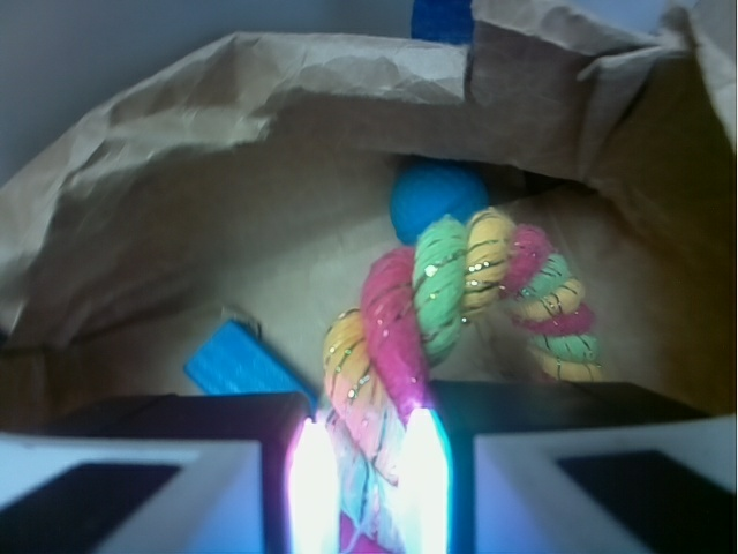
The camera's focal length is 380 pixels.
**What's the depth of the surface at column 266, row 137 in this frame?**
Roughly 0.110 m.

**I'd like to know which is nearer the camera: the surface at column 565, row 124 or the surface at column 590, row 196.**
That would be the surface at column 565, row 124.

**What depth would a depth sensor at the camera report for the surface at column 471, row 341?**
The depth is 0.169 m.

